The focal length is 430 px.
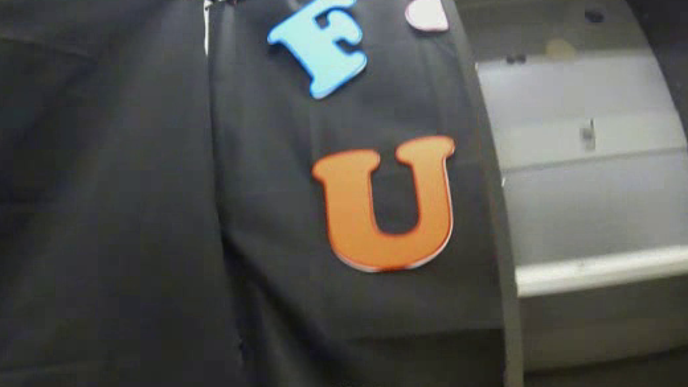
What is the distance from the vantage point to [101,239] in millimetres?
738

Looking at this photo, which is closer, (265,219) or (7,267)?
(7,267)

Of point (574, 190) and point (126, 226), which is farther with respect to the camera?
point (126, 226)

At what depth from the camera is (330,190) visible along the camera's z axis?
0.905 metres

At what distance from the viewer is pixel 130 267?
76.5 centimetres

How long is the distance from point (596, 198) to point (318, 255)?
565 mm

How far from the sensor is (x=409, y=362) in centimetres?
77.3

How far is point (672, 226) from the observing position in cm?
50.4

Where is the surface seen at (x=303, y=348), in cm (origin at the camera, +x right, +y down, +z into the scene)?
(-9.0, 38.3, 86.7)

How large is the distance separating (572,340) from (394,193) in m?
0.472

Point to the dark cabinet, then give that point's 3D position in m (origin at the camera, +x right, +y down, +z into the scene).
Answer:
[630, 192], at (0.433, -0.018, 0.538)

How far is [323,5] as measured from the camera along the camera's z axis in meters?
1.023

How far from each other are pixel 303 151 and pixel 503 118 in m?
0.469

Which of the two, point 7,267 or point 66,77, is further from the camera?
point 66,77

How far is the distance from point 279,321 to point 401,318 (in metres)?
0.283

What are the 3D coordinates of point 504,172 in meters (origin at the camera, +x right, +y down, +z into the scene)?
(0.247, -0.042, 0.621)

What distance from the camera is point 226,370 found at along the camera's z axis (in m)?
0.836

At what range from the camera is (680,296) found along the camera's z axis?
18.82 inches
